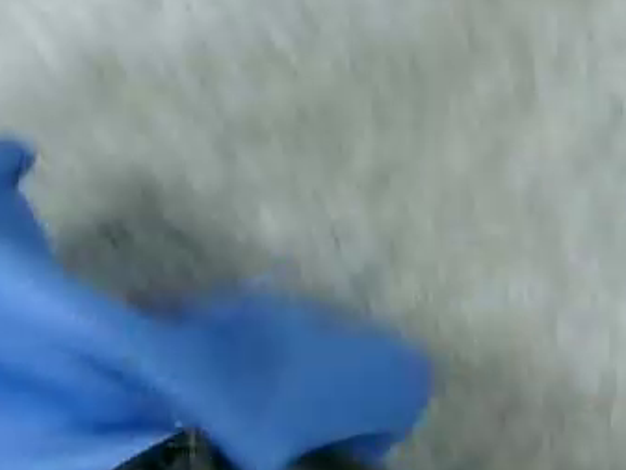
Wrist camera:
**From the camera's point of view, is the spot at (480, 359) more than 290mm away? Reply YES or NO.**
NO

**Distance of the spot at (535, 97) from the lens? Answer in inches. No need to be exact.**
Close to 9in.

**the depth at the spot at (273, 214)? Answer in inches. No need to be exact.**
8in or so.

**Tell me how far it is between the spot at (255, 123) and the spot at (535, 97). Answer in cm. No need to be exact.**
My estimate is 7cm.

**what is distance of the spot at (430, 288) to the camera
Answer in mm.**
217mm, roughly.

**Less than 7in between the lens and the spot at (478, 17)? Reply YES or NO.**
NO

